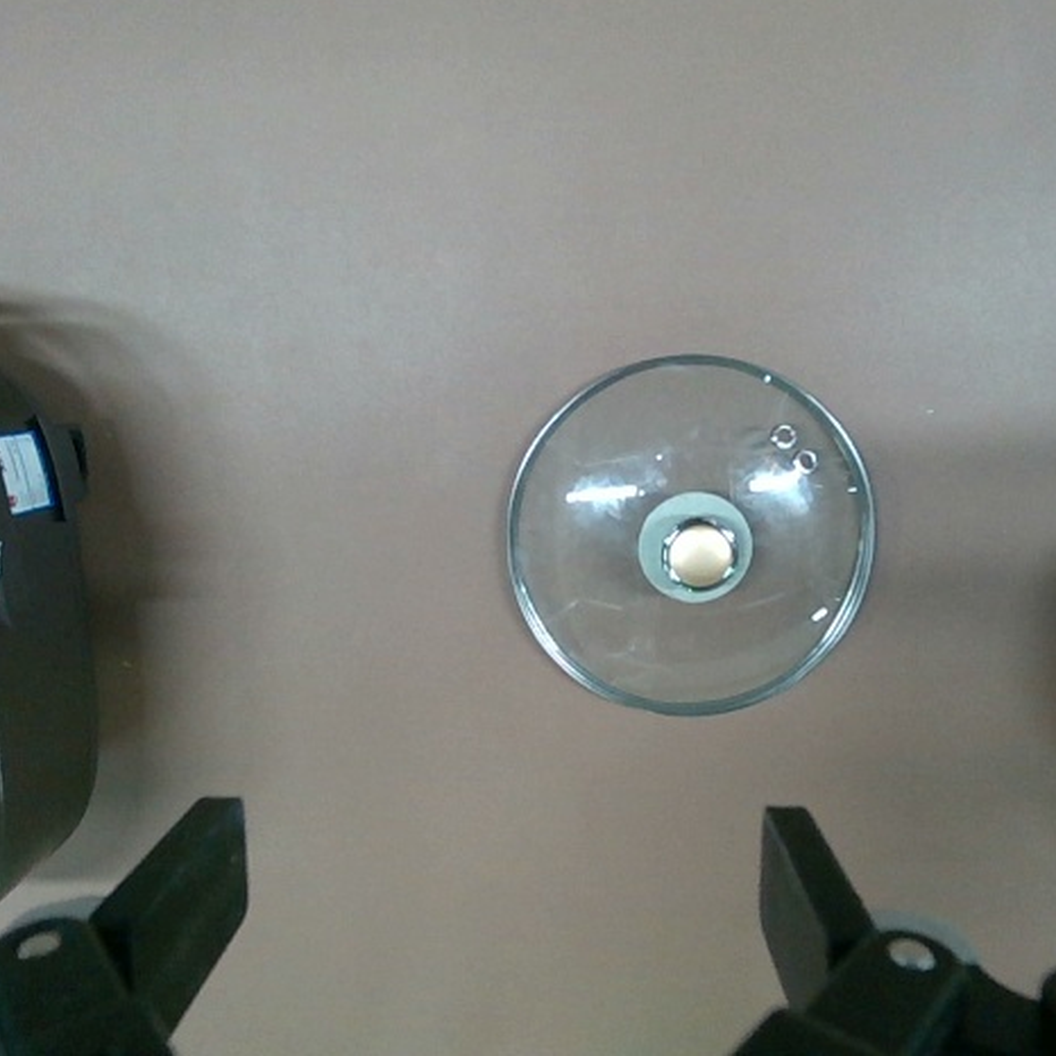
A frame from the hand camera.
**Question:** narrower than 7 in, the lid near (692, 513)?
**Answer:** No

**Question:** Estimate depth: the lid near (692, 513). Measure in inches. Digits only.
**Answer:** 21.1

